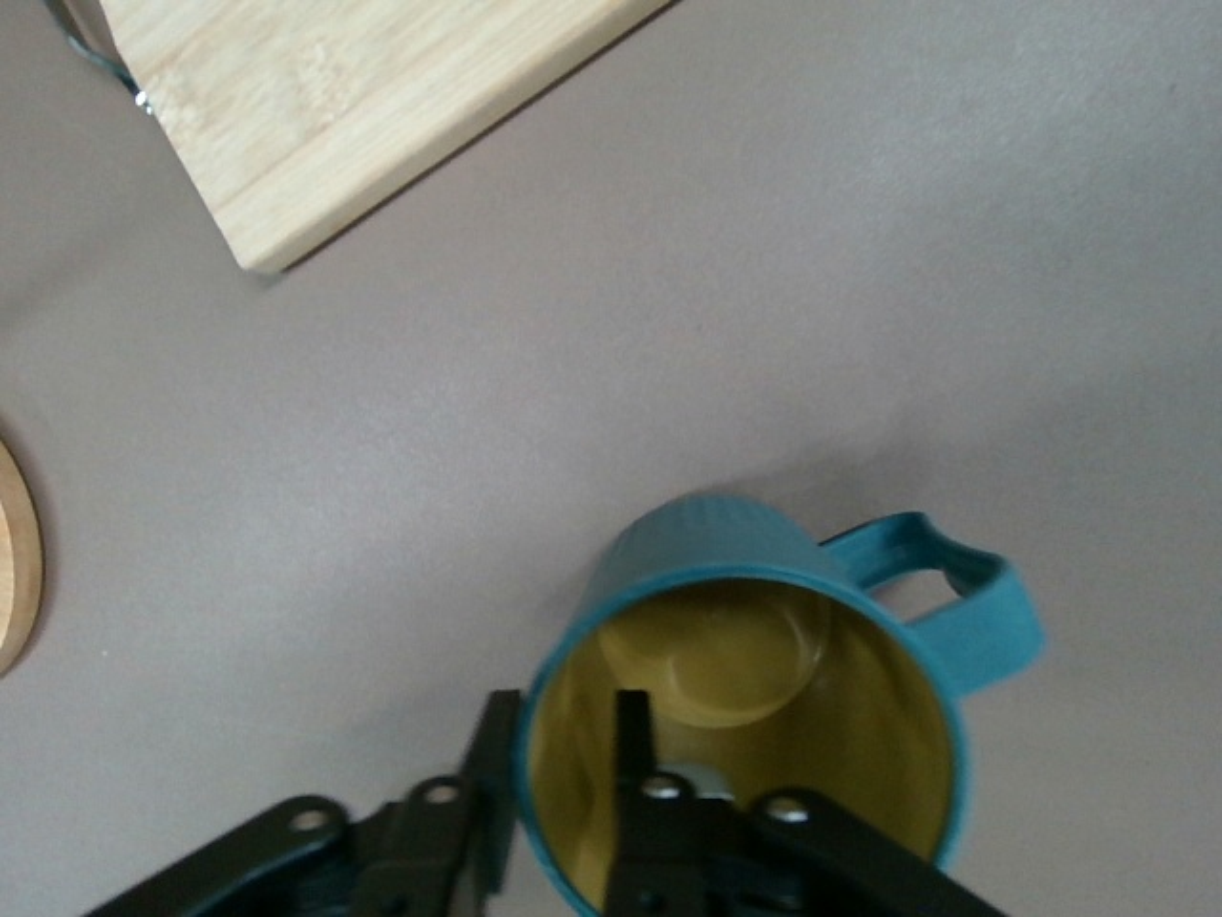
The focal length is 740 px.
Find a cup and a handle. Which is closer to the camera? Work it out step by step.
Cup: at (783, 679), depth ≈ 20.9 cm
Handle: at (986, 639), depth ≈ 14.6 cm
Comparison: 14.6 < 20.9
Answer: handle
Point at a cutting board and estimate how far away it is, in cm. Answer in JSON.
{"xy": [298, 109], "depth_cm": 22.2}
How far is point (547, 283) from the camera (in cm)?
23.7
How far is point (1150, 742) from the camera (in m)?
0.216
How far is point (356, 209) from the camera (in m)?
0.233
